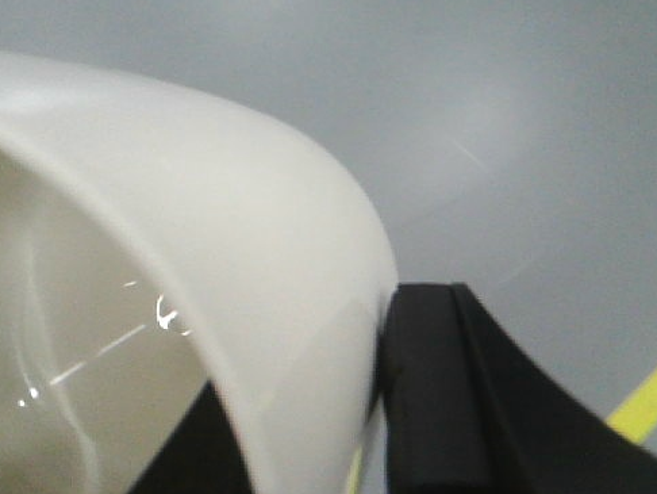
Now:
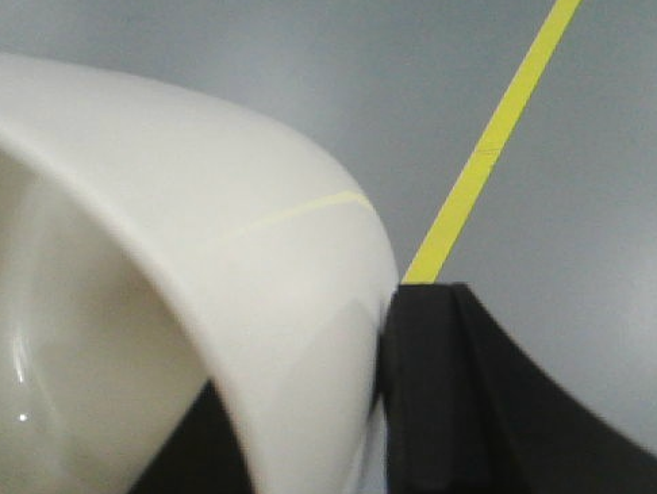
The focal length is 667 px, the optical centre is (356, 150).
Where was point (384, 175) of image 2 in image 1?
[646, 266]
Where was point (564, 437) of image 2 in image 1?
on the gripper
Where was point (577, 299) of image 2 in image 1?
out of view
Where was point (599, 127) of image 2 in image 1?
out of view
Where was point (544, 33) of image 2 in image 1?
out of view
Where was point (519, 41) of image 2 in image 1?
out of view
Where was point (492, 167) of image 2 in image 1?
out of view
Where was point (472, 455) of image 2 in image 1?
on the gripper
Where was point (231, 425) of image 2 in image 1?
on the gripper
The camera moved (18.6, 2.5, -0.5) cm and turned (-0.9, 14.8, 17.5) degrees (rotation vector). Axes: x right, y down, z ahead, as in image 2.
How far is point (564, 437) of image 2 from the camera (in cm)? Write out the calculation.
Match in image 1: it moves with the camera, so can't triangulate
Estimated depth ≈ 7.2 cm
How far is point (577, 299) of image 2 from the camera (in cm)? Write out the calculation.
Match in image 1: out of view, so can't triangulate
Estimated depth ≈ 118.7 cm
